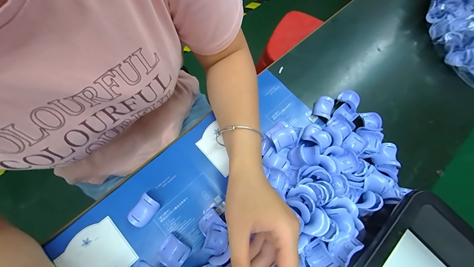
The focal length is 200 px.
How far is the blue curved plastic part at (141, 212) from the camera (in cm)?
27.3
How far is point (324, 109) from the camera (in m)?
0.327
